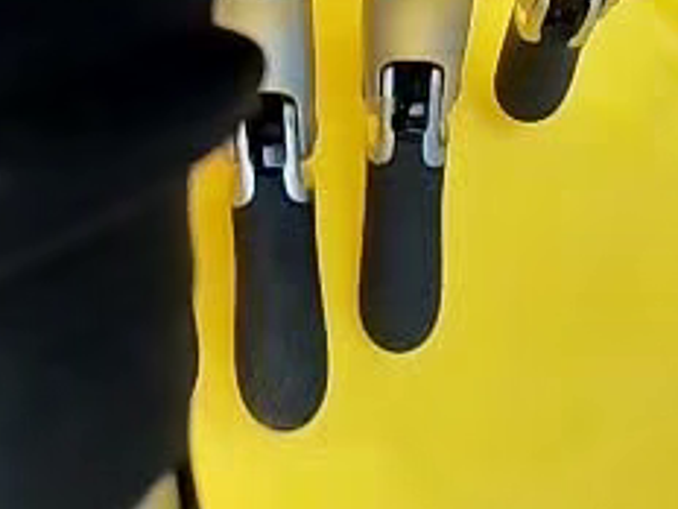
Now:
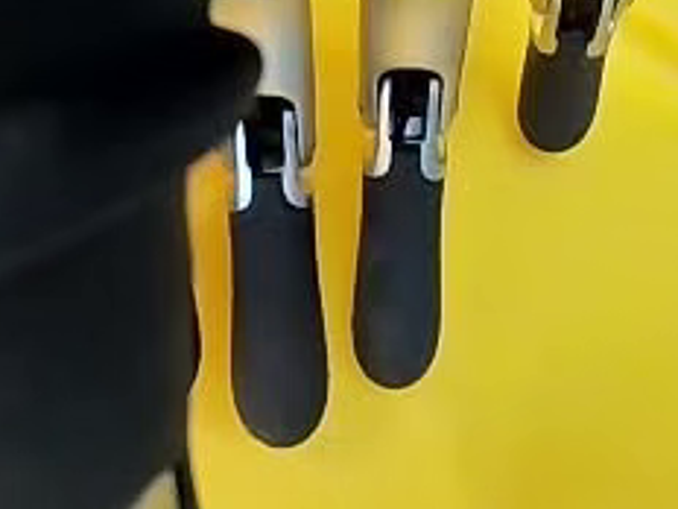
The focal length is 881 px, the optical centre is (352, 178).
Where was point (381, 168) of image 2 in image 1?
moved
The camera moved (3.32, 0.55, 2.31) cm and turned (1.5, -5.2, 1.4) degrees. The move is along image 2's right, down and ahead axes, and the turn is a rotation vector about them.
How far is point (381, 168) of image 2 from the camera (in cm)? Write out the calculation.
Match in image 1: it moved, so can't triangulate
Depth by eye ~ 14.3 cm
